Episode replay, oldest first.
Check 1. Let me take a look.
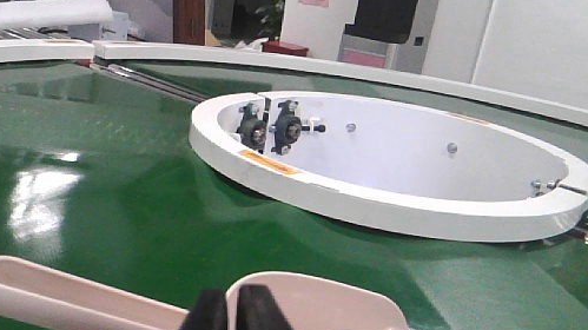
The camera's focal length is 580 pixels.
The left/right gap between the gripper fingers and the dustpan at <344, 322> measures 87 millimeters to the right.
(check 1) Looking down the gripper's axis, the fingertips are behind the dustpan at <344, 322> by 256 millimeters.
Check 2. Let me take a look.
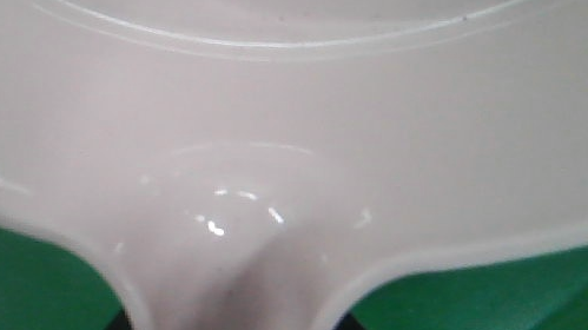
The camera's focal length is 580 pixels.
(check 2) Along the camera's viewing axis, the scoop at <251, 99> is 116 millimeters out.
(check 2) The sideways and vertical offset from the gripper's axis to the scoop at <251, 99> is 4 millimeters to the right and 44 millimeters up.
